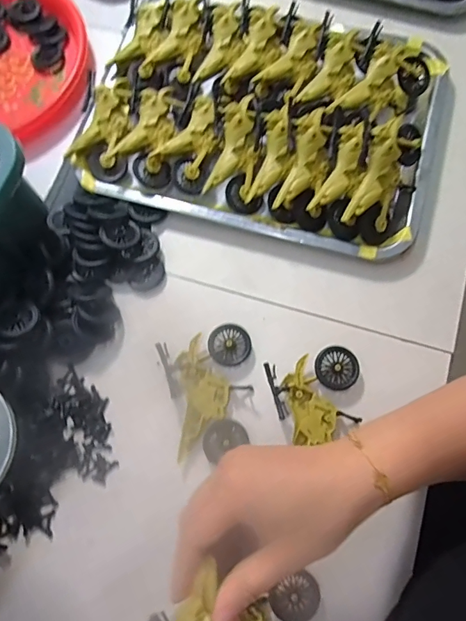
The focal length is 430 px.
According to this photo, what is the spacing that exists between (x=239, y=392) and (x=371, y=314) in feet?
0.49

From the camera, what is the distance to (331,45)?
0.43 meters

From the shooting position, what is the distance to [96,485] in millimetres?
367

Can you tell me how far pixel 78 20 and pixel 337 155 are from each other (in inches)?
13.27

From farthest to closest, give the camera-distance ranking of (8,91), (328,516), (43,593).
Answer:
(8,91) > (43,593) > (328,516)

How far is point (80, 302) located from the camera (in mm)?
387

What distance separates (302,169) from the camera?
390 mm

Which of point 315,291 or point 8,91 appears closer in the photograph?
point 315,291

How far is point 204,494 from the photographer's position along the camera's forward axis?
0.23 metres

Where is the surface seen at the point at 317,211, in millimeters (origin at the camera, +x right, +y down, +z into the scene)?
(80, -93, 402)

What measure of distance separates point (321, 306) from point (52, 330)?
0.813ft

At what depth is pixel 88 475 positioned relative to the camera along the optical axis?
0.37 meters

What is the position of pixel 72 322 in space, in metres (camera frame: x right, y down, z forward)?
(-0.141, 0.010, 0.379)

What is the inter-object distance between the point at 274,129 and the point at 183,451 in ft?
1.00

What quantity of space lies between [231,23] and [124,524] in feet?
1.61

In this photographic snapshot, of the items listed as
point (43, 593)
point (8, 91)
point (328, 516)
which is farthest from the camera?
point (8, 91)

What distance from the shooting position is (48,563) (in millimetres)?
355

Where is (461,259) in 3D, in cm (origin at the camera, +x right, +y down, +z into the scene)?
(22.0, -4.9, 40.7)

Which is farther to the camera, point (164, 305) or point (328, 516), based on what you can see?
point (164, 305)

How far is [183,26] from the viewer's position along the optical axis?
17.69 inches

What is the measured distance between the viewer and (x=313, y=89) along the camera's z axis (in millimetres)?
422

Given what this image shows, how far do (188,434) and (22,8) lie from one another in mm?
514
